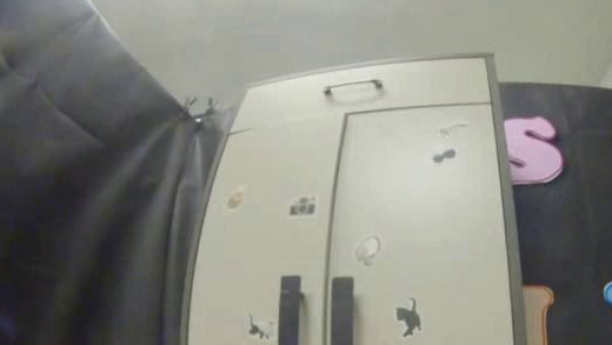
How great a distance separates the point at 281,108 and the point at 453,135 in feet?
1.146

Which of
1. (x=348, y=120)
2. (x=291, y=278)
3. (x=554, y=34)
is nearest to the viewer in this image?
(x=291, y=278)

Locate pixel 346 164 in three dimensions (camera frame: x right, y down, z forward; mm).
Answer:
(66, -15, 624)

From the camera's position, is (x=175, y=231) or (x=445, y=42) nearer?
(x=175, y=231)

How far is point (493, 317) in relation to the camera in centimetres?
39.4

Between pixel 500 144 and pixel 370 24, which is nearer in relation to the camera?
pixel 500 144

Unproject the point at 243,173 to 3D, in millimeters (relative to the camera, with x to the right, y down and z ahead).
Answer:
(-117, -2, 696)

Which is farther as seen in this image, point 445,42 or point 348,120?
point 445,42

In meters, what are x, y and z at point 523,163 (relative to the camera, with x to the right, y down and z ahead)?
(0.545, -0.046, 0.855)

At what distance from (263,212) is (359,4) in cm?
174.8

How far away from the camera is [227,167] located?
720 mm

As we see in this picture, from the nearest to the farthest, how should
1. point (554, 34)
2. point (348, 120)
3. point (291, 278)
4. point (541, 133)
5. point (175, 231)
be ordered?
point (291, 278)
point (348, 120)
point (541, 133)
point (175, 231)
point (554, 34)

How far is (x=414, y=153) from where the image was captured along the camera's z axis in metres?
0.587

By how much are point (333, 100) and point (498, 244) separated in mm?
435

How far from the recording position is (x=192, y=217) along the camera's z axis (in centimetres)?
111.8

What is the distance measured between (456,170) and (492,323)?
10.52 inches

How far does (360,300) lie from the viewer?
1.575 ft

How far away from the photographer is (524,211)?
0.785 m

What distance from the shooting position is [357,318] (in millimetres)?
467

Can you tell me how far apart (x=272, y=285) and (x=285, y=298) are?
4.1cm

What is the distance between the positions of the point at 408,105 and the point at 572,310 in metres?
0.616

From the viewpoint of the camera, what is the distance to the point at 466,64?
26.77 inches

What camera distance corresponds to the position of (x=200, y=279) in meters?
0.605
